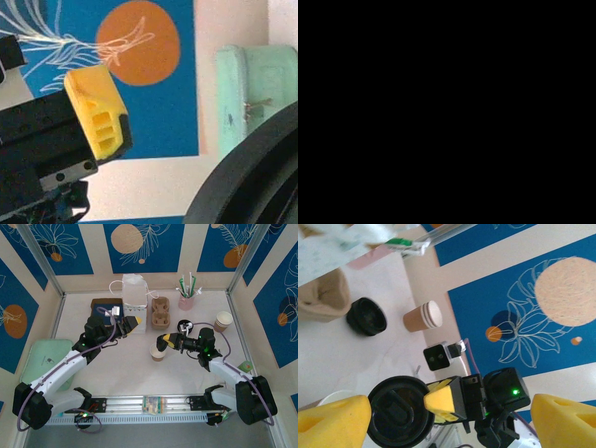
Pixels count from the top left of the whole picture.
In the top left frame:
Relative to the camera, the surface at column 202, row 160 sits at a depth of 31.4 inches.
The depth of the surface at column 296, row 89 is 21.6 inches.
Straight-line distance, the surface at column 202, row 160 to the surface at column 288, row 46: 12.2 inches.
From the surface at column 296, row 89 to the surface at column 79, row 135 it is 14.7 inches.
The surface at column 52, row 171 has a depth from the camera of 10.9 inches.
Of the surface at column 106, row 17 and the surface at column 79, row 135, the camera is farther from the surface at column 106, row 17.
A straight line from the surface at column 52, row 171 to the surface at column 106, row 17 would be 21.2 inches long.
